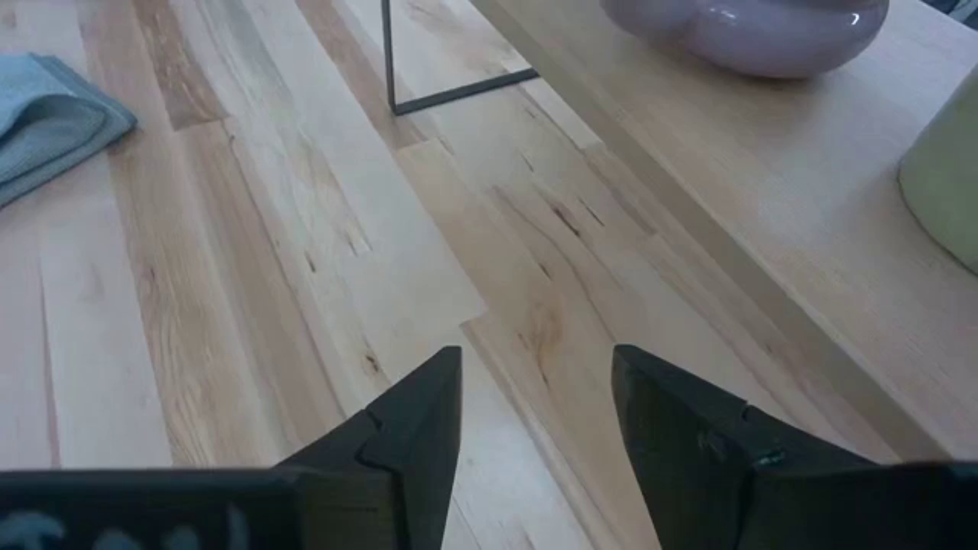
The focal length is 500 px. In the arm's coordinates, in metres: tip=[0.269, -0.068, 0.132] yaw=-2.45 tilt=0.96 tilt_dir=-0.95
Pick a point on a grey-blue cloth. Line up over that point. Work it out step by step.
Grey-blue cloth: pixel (63, 119)
Where the gripper would land: (480, 498)
Error right in the picture ≈ -0.278 m
Error up in the picture ≈ 0.220 m
Picture right, in the arm's axes = (cos(yaw), sin(yaw)) = (cos(-2.45), sin(-2.45)) = (-0.770, -0.638)
Picture up, in the arm's axes = (-sin(yaw), cos(yaw)) = (0.638, -0.770)
Move = error right × picture right + error up × picture up = -0.278 × (-0.770, -0.638) + 0.220 × (0.638, -0.770) = (0.354, 0.008) m
Target = tip + move = (0.269, -0.068) + (0.354, 0.008) = (0.623, -0.060) m
Distance to move = √(0.354² + 0.008²) = 0.354 m
Lined up to begin with (within 0.02 m)? 0.354 ≥ 0.02, so no
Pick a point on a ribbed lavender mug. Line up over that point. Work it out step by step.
Ribbed lavender mug: pixel (780, 38)
Where the gripper would land: (480, 498)
Error right in the picture ≈ 0.088 m
Error up in the picture ≈ 0.117 m
Picture right, in the arm's axes = (cos(yaw), sin(yaw)) = (cos(-2.45), sin(-2.45)) = (-0.770, -0.638)
Picture up, in the arm's axes = (-sin(yaw), cos(yaw)) = (0.638, -0.770)
Move = error right × picture right + error up × picture up = 0.088 × (-0.770, -0.638) + 0.117 × (0.638, -0.770) = (0.007, -0.146) m
Target = tip + move = (0.269, -0.068) + (0.007, -0.146) = (0.276, -0.214) m
Distance to move = √(0.007² + (-0.146)²) = 0.146 m
Lined up to begin with (within 0.02 m)? 0.146 ≥ 0.02, so no
